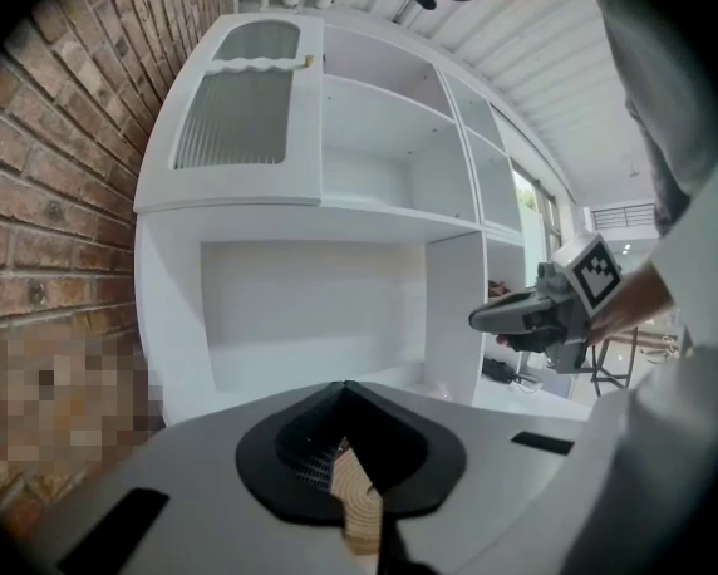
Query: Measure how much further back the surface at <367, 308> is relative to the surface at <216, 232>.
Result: Roughly 32.5 centimetres.
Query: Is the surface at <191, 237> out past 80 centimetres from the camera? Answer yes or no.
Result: No.
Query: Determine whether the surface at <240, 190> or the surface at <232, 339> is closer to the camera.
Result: Pretty sure it's the surface at <240, 190>.
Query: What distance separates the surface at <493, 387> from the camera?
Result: It's 53.6 centimetres away.
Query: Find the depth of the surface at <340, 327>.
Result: Depth: 63.1 centimetres.
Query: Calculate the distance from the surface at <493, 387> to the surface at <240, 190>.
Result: Around 85.5 centimetres.
